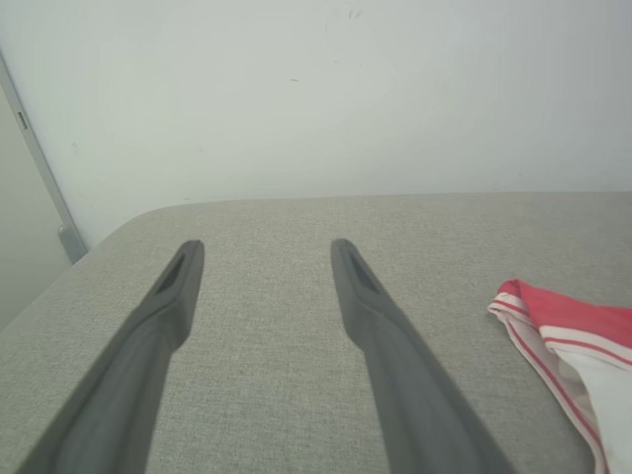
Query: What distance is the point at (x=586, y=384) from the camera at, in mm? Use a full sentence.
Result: The estimated depth of the point at (x=586, y=384) from the camera is 197 mm.
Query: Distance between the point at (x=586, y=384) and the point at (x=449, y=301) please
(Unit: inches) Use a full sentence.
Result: A string stretched from the point at (x=586, y=384) to the point at (x=449, y=301) would measure 4 in.
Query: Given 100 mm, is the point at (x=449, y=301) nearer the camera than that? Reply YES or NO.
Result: NO
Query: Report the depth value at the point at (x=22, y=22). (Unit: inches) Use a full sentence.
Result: The point at (x=22, y=22) has a depth from the camera of 21 in.
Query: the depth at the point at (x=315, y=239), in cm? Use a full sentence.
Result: The point at (x=315, y=239) has a depth from the camera of 39 cm.
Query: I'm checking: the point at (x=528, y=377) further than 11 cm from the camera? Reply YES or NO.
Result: YES
